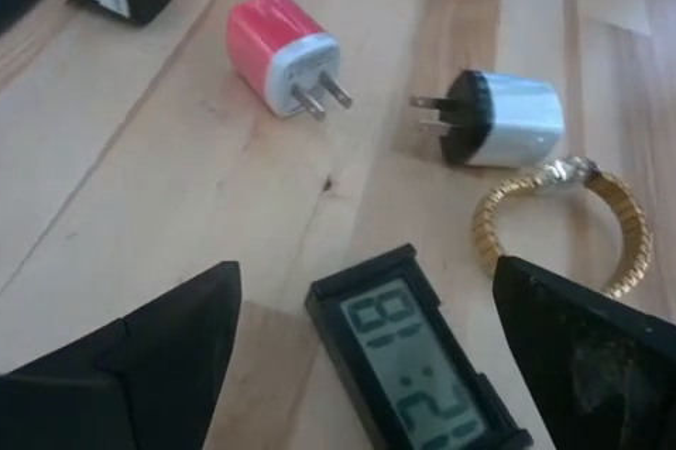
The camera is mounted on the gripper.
For a robot that picked up the black-and-white plug seen at (497,120), which way would it carry it to reach the red plug seen at (280,57), left or right in the frame? Answer in JSON.
=> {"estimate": "left"}
Tell me if the gripper is on the right or left side of the gold watch as shown in the photo. Answer in JSON.
=> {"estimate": "left"}
in the frame, does the gold watch sit left or right of the small black digital clock? Answer in JSON.
=> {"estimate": "right"}
Would moving the gripper ahead by 9 centimeters leave its fingertips short of the gold watch? Answer in JSON.
=> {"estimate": false}
Which way in the image, up or down, should the robot move the black-and-white plug seen at (497,120) to put it at the small black digital clock? Answer in JSON.
=> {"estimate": "down"}
